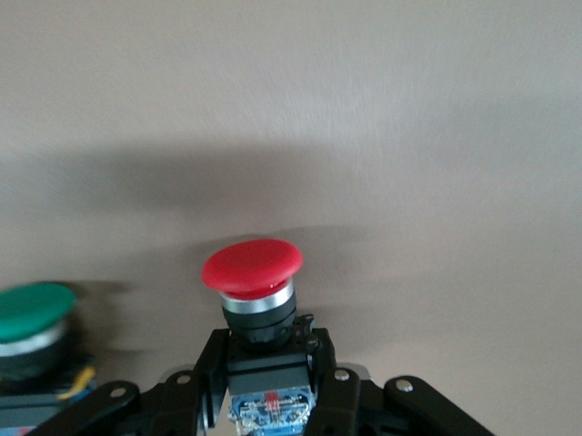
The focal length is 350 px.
To keep the red button seen at (249, 270) from colliding with the green button seen at (31, 308), which sideways direction in the image should it not be moved, left or right?
A) right B) left
B) left
If the green button seen at (31, 308) and the red button seen at (249, 270) exchange spots in this image, where does the green button seen at (31, 308) sit relative to the red button seen at (249, 270), left or right?
A) right B) left
A) right
